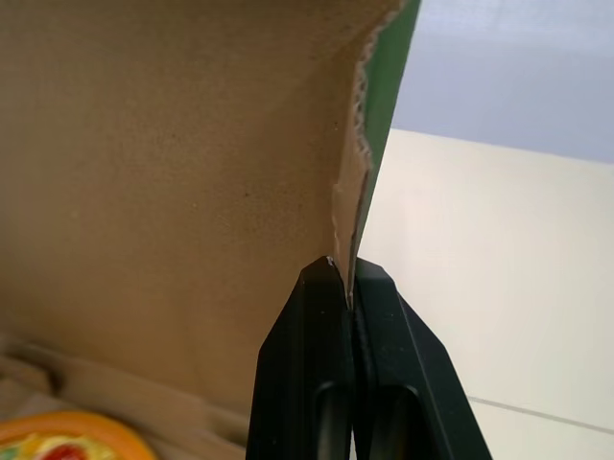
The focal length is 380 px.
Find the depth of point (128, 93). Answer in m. ~0.098 m.
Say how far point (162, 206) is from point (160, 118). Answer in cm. ~3.1 cm.
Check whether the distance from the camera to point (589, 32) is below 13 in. No.
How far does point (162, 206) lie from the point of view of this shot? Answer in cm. ~12.0 cm.
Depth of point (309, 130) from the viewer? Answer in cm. ~8.7 cm.
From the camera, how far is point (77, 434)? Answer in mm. ~207 mm.
